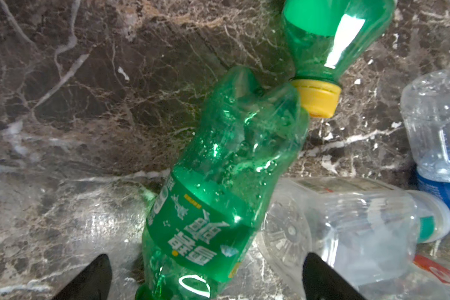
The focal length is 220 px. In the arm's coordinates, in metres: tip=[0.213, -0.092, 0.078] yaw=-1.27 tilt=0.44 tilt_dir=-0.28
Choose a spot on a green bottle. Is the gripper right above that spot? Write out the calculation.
Green bottle: at (206, 217)
Spot straight below the gripper: (197, 252)
Error right in the image ≈ 0.004 m
Error up in the image ≈ 0.016 m
Image right, in the arm's axes = (cos(yaw), sin(yaw)) = (cos(-1.27), sin(-1.27)) = (0.296, -0.955)
Image up, in the arm's axes = (-sin(yaw), cos(yaw)) = (0.955, 0.296)
Move = error right × image right + error up × image up = 0.004 × (0.296, -0.955) + 0.016 × (0.955, 0.296) = (0.016, 0.001) m
New position = tip + move = (0.213, -0.092) + (0.016, 0.001) = (0.229, -0.091) m
Distance to move = √(0.016² + 0.001²) = 0.016 m
Lined up (within 0.02 m)? 0.016 < 0.02, so yes
